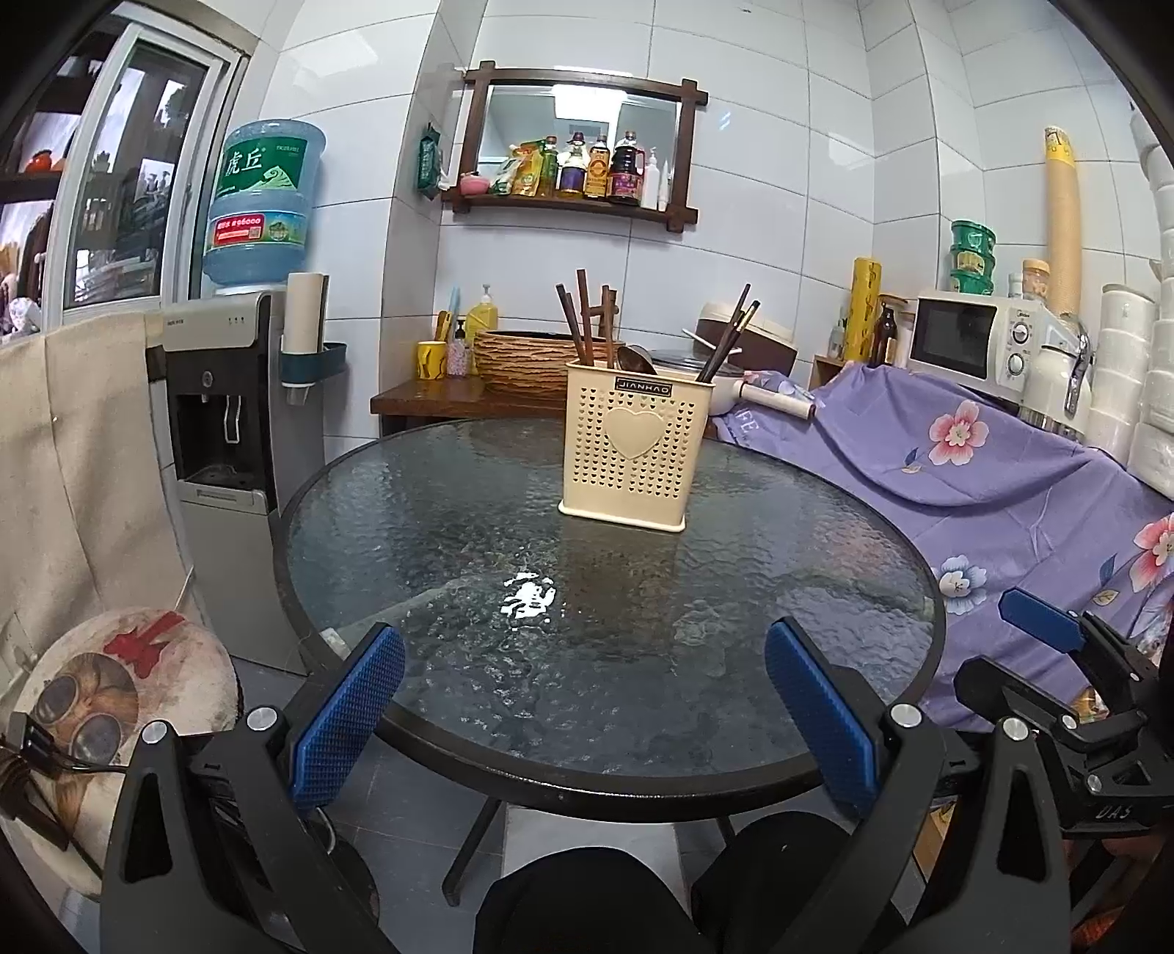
Q1. is a 100 mm opening between the fingers wide enough for the cream perforated utensil holder seen at (633, 457)? Format: JSON
A1. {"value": false}

Q2. If the basket seen at (514, 360) marks the destination, how far should the cream perforated utensil holder seen at (633, 457) travel left/right, up/down and forward/back as the camera sees it? Answer in millimeters. Positive means right and up and forward. Format: JSON
A2. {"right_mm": -206, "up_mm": 261, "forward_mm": 526}

